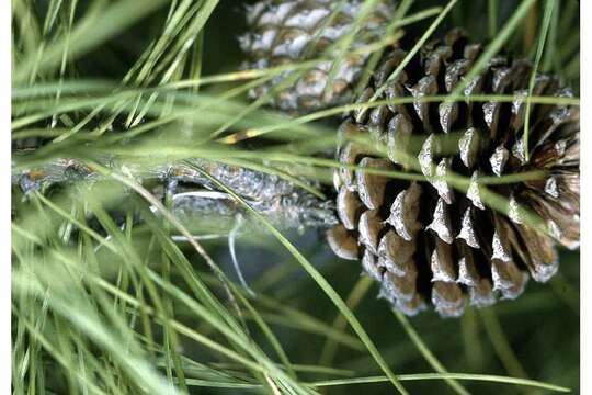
What width must the gripper clear to close on the brown pine cone at [446, 216]?
The brown pine cone at [446, 216]: about 7.8 centimetres.
Give me the range from the camera to the brown pine cone at [446, 216].
The brown pine cone at [446, 216] sits about 30.5 centimetres away.
